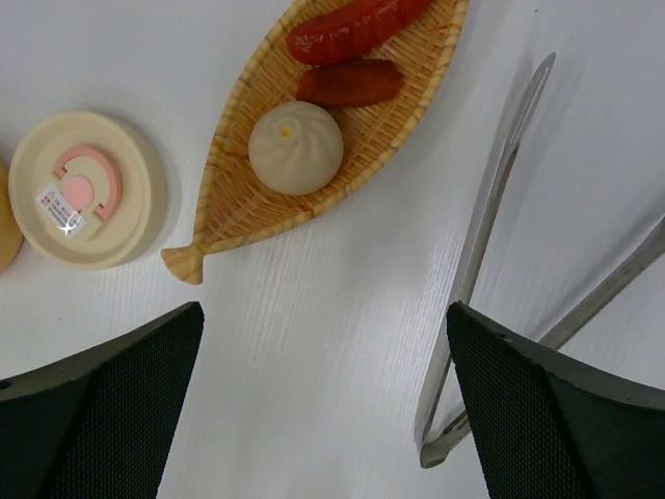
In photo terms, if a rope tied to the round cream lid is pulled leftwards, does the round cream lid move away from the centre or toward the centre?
away from the centre

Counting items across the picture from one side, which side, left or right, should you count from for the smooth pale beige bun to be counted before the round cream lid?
right

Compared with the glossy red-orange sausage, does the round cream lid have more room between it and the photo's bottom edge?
no

